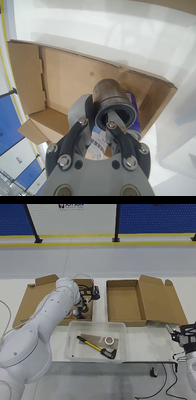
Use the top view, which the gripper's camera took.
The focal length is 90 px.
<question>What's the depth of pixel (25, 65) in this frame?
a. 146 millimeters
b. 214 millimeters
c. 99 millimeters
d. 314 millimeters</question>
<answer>b</answer>
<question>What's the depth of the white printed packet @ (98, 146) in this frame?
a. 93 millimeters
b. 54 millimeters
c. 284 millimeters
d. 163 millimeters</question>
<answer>d</answer>
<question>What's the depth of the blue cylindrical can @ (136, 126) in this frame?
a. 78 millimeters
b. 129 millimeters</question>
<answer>b</answer>
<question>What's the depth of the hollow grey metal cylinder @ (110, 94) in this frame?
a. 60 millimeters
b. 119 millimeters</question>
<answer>b</answer>
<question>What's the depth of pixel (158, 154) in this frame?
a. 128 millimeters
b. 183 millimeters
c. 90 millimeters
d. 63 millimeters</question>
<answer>a</answer>
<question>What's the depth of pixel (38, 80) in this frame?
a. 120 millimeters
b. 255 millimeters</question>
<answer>b</answer>
